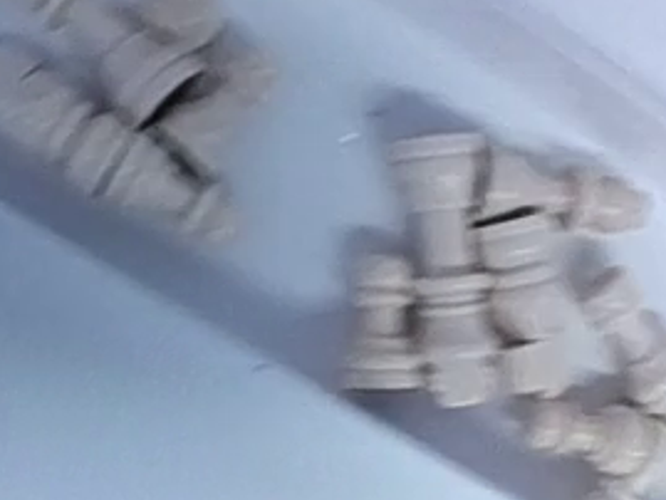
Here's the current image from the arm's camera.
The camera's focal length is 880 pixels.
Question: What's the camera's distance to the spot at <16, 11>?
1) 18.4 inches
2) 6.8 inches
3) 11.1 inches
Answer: 2

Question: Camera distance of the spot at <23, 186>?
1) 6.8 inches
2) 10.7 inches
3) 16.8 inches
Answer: 1

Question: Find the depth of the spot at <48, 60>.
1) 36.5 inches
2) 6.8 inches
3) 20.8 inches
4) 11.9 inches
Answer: 2

